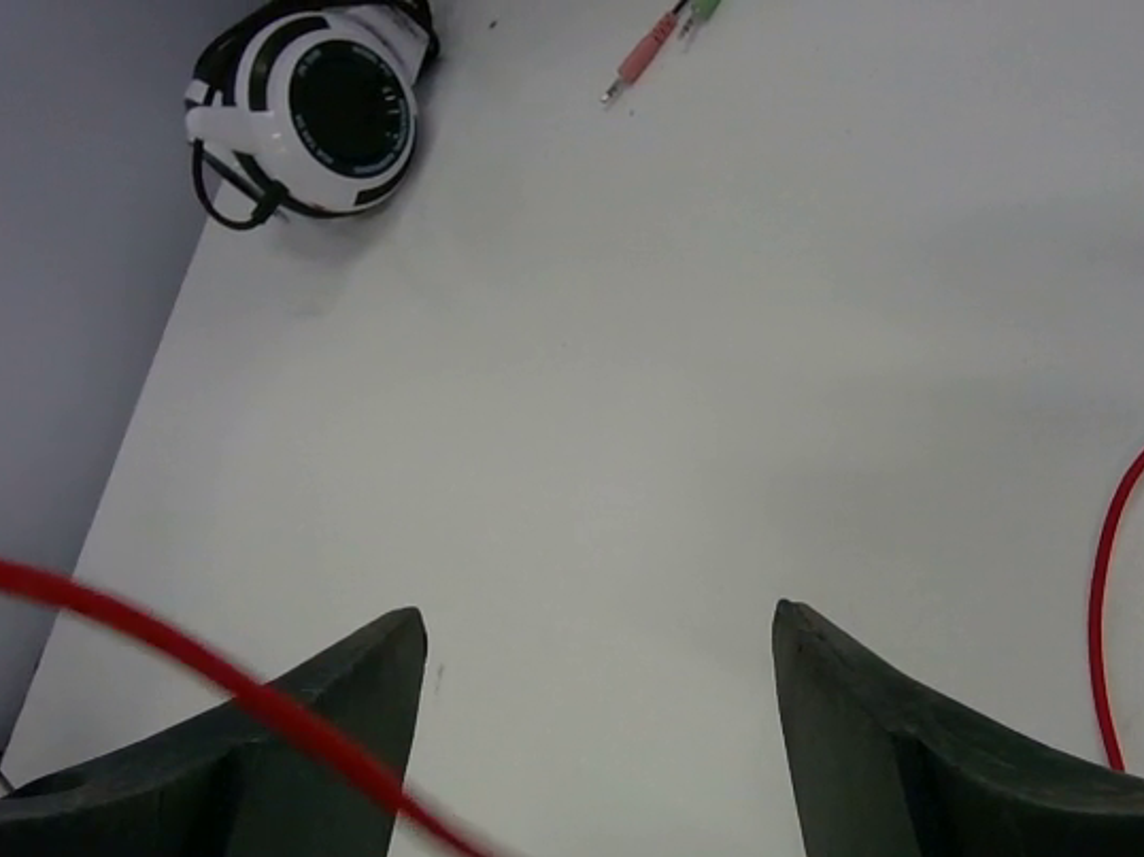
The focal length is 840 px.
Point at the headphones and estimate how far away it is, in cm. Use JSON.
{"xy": [298, 101], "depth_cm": 41.3}
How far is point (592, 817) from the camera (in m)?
0.28
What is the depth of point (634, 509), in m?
0.31
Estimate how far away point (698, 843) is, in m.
0.26
